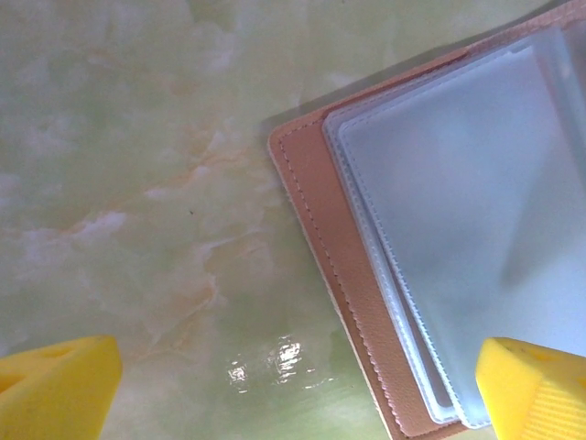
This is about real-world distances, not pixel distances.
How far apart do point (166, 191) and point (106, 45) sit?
46mm

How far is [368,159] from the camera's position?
0.346 ft

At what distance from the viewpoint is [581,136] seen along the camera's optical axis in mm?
103

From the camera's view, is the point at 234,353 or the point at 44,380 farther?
the point at 234,353

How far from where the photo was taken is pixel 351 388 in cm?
11.4

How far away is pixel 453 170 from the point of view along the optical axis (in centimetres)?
10.5

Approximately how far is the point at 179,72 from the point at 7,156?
0.194 ft

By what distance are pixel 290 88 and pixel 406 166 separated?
0.041 metres

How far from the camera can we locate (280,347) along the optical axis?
114mm

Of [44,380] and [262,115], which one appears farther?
[262,115]

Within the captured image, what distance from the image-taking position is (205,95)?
0.105 meters

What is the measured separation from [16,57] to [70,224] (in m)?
0.051

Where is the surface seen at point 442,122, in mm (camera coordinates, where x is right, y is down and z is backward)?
(43, -28, -103)

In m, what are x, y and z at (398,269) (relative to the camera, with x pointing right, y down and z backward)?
(0.032, 0.015, -0.109)

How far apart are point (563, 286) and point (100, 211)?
0.469ft

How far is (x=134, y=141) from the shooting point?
10.7cm

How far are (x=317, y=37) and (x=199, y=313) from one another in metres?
0.090

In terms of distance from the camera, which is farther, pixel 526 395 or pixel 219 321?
pixel 219 321

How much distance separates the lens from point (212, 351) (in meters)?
0.115

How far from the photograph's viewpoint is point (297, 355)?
114 millimetres

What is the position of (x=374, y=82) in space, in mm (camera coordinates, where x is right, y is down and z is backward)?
(23, -39, -103)
